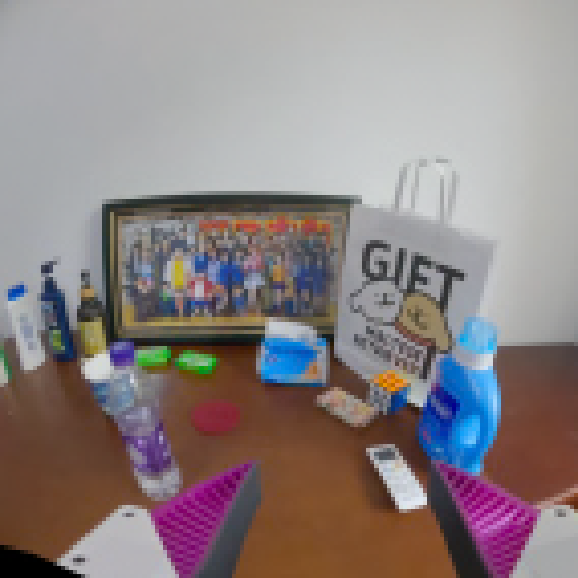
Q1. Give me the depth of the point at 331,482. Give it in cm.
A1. 46.2 centimetres.

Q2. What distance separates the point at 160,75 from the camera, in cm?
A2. 69.8 centimetres.

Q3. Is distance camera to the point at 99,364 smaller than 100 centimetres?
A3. Yes.

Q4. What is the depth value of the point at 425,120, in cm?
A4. 78.0 centimetres.

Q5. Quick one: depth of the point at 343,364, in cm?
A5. 77.0 centimetres.

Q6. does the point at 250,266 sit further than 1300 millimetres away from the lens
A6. No.

